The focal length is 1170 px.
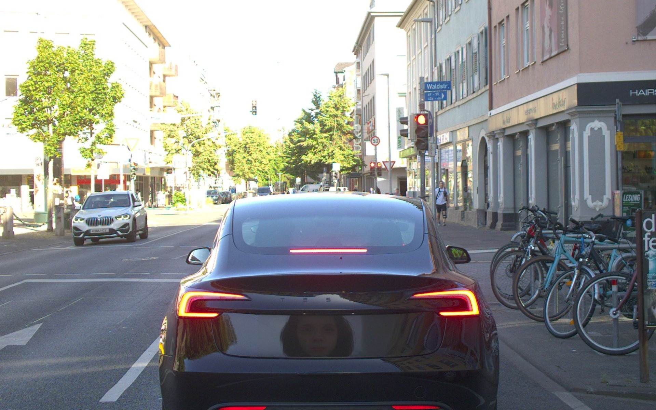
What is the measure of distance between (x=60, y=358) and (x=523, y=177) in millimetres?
28295

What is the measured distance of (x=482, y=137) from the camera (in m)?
43.9

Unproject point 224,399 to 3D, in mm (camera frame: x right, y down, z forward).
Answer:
(-496, 965, 5726)

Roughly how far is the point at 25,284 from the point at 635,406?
12763 mm

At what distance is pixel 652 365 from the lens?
8.53m

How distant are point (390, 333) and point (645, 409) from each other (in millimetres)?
3130

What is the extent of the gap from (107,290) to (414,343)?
12075 mm

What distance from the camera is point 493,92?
4137 cm

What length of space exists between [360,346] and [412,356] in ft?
0.88

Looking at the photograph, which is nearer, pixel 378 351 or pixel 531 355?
pixel 378 351

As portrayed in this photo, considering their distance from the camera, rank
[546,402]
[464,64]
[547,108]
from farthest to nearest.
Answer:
1. [464,64]
2. [547,108]
3. [546,402]

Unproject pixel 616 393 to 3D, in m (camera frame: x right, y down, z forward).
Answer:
(2.10, 1.39, 8.47)

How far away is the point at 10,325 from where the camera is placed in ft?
43.1

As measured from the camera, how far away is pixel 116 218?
34.4 m

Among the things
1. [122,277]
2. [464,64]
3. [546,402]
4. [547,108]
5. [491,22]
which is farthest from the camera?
[464,64]

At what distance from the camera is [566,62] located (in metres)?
29.8

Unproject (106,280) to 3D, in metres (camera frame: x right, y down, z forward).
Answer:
(-3.53, 1.28, 18.88)

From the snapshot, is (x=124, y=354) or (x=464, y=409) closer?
(x=464, y=409)

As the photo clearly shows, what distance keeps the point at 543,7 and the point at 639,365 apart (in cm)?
2436

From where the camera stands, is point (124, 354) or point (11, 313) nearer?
point (124, 354)

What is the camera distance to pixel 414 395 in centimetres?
572

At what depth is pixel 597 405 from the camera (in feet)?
26.6

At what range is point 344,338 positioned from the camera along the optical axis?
573cm
